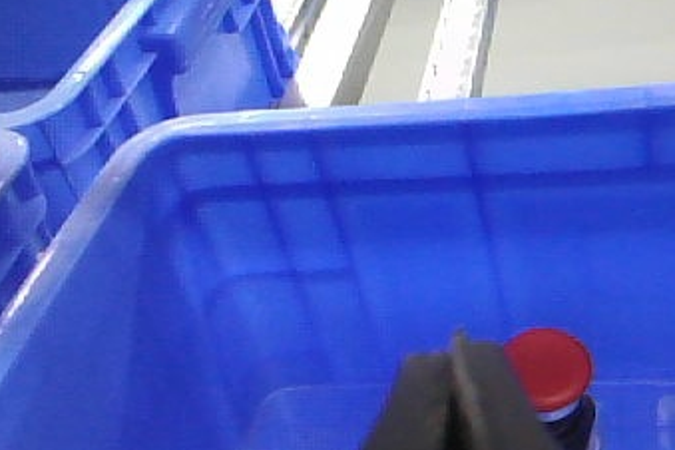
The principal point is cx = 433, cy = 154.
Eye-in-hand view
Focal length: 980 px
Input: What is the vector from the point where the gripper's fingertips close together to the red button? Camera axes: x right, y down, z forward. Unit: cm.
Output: 4.2, 4.8, 26.9
